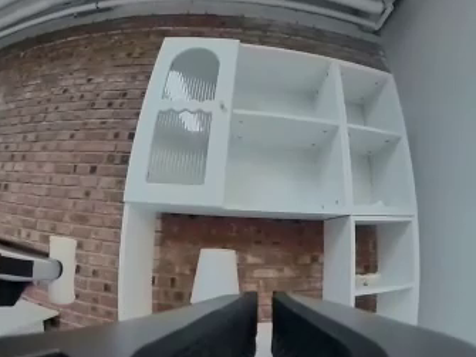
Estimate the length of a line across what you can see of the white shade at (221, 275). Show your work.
Actual size ≈ 12.5 cm
Edge pixels: (196, 275), (236, 275)
Size in the image = 236 - 196 = 40 px
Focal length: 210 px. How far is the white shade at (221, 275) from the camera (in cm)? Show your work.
Depth = focal length · actual size / size in the image = 210 · 12.5 / 40 = 65.6 cm
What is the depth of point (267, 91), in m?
0.99
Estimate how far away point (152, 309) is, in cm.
77.6
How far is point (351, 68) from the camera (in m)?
0.84
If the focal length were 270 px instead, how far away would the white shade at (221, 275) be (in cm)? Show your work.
Depth = focal length · actual size / size in the image = 270 · 12.5 / 40 = 84.4 cm
